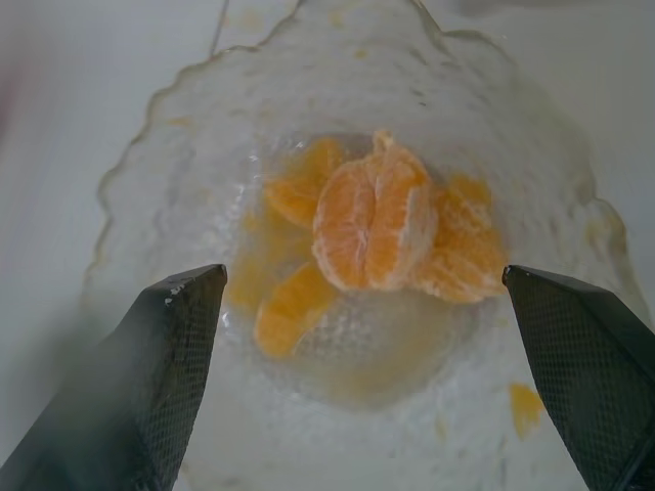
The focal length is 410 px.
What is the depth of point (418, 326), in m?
0.17
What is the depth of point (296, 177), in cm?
18.4
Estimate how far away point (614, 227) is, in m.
0.15
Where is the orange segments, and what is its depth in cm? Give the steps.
Pixel: (380, 228)
Endpoints: (335, 286), (416, 156)
Apparent size = sqrt((416 - 335)**2 + (286 - 156)**2) = 153 px
Real size ~ 5.8 cm
Depth = focal length * real size / apparent size = 410 * 5.8 / 153 = 15.5 cm
